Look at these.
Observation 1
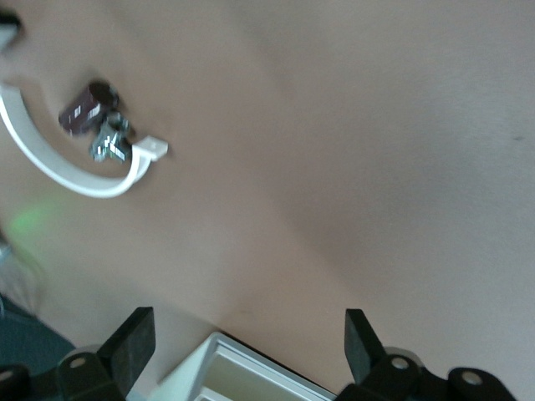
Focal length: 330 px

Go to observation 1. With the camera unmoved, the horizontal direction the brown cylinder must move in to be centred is right.
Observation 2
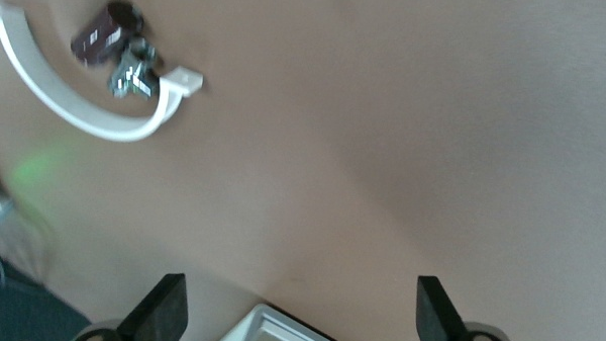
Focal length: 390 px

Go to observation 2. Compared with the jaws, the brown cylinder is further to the left in the image.
